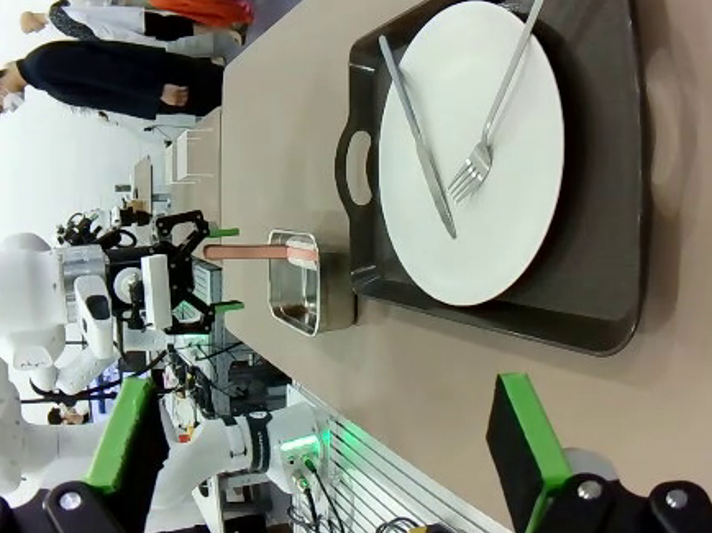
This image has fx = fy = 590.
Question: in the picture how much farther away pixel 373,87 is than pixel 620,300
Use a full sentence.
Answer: With pixel 620,300 set to zero depth, pixel 373,87 sits at 28 centimeters.

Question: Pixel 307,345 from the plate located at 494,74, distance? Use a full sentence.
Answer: Pixel 307,345 and the plate located at 494,74 sit about 54 centimeters from each other.

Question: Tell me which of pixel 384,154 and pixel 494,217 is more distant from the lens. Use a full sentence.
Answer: Of the pair pixel 384,154 and pixel 494,217, the one farther out is pixel 384,154.

